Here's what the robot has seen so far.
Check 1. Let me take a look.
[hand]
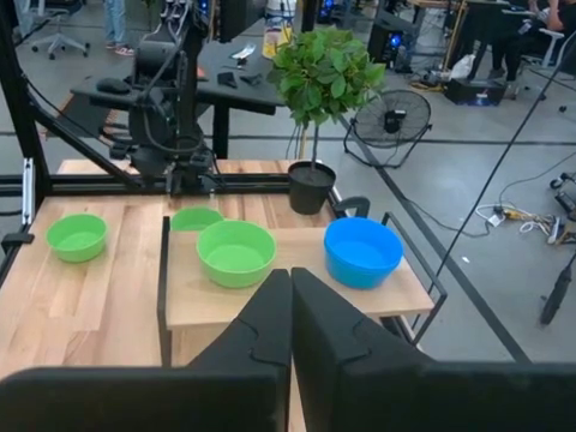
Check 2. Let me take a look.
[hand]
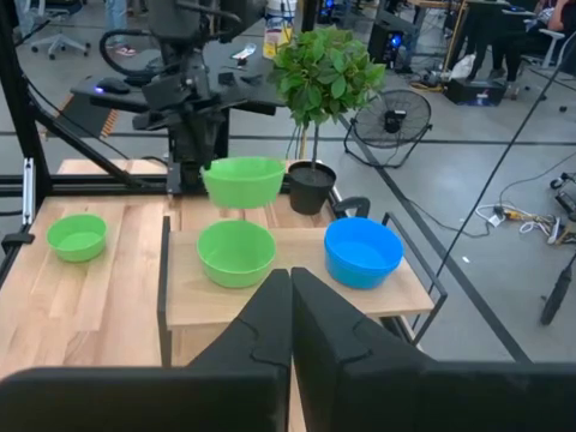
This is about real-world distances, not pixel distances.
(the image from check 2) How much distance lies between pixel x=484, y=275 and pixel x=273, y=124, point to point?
~200 cm
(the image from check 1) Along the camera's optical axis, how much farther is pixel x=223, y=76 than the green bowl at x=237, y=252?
~68 cm
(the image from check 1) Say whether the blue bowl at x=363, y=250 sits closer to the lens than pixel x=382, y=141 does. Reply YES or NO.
YES
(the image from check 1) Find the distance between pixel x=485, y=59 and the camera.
~479 cm
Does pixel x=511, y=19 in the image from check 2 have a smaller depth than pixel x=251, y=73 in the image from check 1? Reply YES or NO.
NO
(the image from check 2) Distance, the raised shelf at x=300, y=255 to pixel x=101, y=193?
~57 cm
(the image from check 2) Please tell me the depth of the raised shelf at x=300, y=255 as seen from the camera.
~65 cm
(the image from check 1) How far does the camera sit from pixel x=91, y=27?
~471 cm
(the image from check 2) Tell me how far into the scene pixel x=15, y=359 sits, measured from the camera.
~57 cm
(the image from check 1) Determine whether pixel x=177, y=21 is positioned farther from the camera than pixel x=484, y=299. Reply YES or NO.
NO
